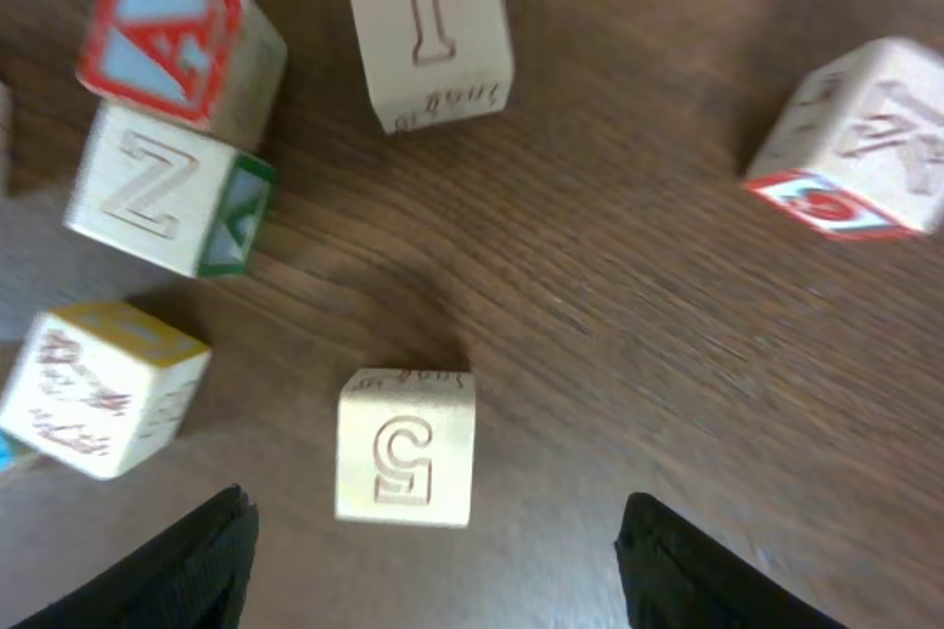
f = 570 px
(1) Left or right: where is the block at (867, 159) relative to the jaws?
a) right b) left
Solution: a)
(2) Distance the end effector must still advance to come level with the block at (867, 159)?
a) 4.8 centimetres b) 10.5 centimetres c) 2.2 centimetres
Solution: a)
